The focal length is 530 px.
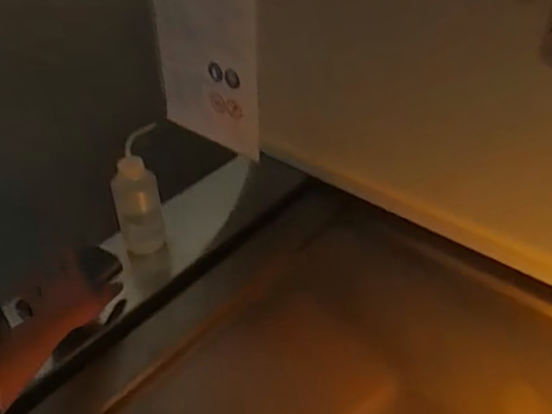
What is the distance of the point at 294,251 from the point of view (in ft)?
3.306

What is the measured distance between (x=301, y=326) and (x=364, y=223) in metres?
0.235

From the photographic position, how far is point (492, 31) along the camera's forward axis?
497 millimetres

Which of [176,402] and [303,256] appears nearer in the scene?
[176,402]

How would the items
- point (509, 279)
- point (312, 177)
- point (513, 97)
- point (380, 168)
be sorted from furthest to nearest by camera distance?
1. point (312, 177)
2. point (509, 279)
3. point (380, 168)
4. point (513, 97)

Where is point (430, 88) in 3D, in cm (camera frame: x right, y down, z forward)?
(17.3, -13.3, 59.1)

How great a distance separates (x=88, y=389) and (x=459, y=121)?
60.4cm

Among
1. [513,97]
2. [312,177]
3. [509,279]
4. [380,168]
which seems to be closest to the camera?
[513,97]

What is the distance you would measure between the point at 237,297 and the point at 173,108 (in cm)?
33.6

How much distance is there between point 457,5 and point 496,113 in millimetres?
115

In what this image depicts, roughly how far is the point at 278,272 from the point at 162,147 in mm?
360

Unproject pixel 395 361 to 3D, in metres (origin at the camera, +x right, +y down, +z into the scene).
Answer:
(0.227, 0.294, 1.005)

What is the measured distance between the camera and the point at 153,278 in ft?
3.053

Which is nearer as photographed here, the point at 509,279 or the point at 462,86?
the point at 462,86

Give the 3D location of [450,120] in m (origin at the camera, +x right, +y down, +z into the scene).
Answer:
(0.194, -0.096, 0.584)

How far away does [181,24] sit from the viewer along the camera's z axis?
782 mm

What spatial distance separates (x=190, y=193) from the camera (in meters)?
1.033

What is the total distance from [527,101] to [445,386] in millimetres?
641

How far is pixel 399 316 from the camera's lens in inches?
39.88

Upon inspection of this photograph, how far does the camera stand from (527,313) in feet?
3.125

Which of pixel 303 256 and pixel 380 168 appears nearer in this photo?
pixel 380 168

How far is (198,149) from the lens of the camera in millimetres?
1096

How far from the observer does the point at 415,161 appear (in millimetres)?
645
